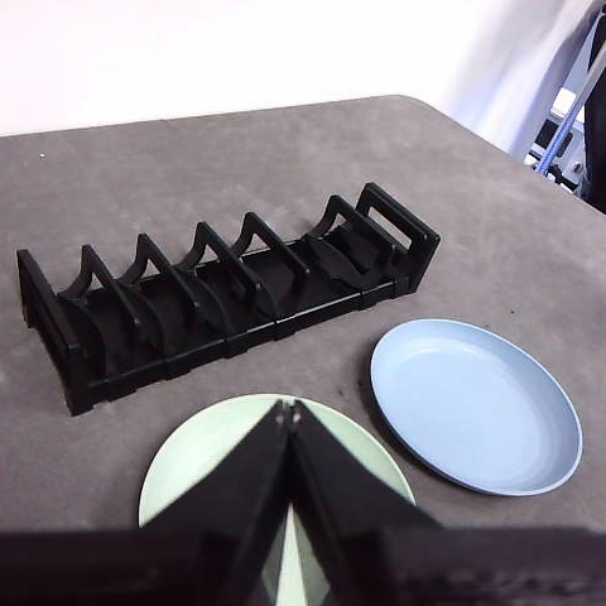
What distance is the pale green plate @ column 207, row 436 from the camera at?
44.6 centimeters

What's the approach distance from the fingertips to the rack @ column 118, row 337?
33.2 centimeters

to point at the pale green plate how must the gripper move in left right and up down
left: 6.3 centimeters, then down: 18.1 centimeters

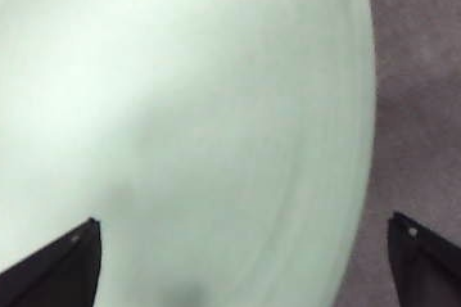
What distance is the pale green plate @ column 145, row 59 from the camera at?
18.9 centimeters

to point at the pale green plate how must the gripper move in left right and up down
left: 3.2 centimeters, then up: 2.3 centimeters

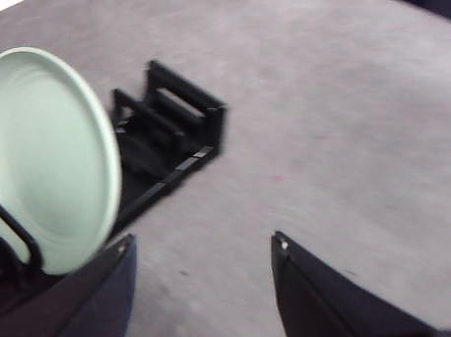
What distance is the green plate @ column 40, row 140 from the camera at?
41.3 centimeters

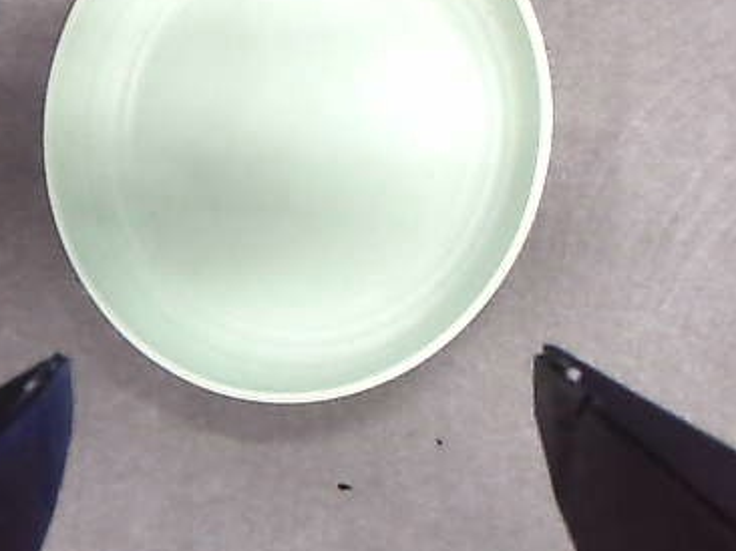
What distance is the pale green plate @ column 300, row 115 from the camera at?
35.4 centimeters

